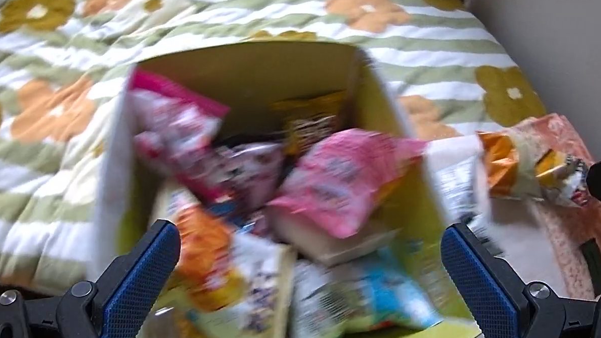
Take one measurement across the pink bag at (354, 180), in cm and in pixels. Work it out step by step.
Real size ≈ 7.8 cm
Opposite edges: (312, 145), (380, 202)
Size in pixels = √((380 - 312)² + (202 - 145)²) = 89 px
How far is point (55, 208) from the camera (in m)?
0.432
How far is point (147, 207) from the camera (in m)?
0.257
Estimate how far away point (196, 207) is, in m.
0.224
